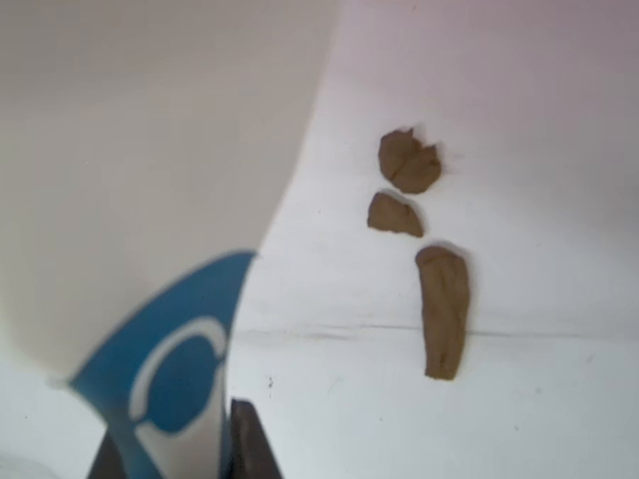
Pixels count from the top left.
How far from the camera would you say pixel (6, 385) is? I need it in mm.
309 mm

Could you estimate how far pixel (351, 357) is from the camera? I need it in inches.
10.0 in

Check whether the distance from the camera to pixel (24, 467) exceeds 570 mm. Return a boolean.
false

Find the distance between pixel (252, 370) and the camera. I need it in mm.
266 mm

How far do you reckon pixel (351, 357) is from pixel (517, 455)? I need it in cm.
6.9 cm

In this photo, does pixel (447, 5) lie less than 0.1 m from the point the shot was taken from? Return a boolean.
false

